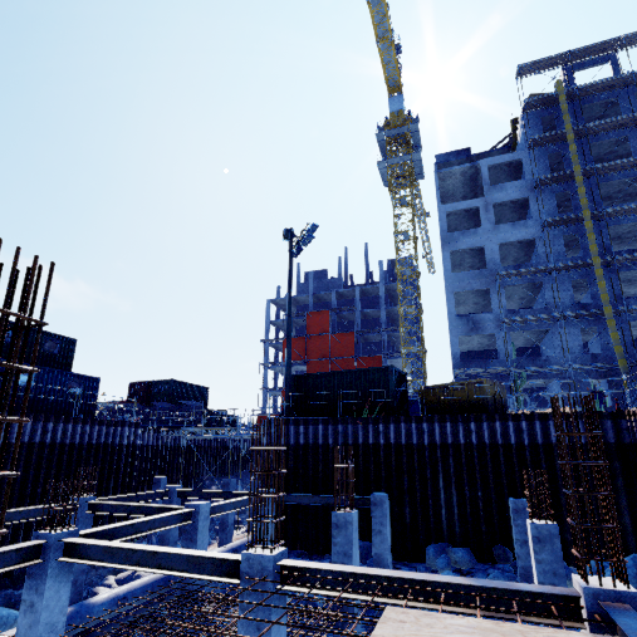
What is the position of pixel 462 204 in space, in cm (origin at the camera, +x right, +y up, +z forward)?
(1326, 1040, 3759)

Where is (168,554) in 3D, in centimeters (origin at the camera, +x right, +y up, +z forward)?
(-283, -448, 738)

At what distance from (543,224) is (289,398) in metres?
26.4

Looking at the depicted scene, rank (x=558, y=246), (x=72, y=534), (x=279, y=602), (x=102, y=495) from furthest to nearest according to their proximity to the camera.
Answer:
(x=558, y=246) → (x=102, y=495) → (x=72, y=534) → (x=279, y=602)

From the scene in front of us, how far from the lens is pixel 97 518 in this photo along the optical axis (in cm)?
1976

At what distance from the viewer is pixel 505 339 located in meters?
31.2

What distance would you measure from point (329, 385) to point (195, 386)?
25591mm

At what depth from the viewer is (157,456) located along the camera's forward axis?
2955 centimetres

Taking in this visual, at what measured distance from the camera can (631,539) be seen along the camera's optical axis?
14.5m

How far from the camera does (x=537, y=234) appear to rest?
113 feet

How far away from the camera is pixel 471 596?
5648 mm

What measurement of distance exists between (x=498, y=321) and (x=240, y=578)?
31633 mm

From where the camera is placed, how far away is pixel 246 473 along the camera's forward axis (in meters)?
40.5

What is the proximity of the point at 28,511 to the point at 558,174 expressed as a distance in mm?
40286

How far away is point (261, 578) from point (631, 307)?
108 feet

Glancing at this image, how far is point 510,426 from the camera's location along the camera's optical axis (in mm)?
16854

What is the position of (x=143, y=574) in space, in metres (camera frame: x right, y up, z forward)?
(-7.44, -10.94, 16.58)

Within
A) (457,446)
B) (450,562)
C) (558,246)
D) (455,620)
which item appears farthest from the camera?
(558,246)

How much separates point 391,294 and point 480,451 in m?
52.0

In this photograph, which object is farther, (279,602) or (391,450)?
(391,450)

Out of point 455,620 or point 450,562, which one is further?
point 450,562

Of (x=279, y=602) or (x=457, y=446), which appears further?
(x=457, y=446)

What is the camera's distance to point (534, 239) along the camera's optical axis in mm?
35724
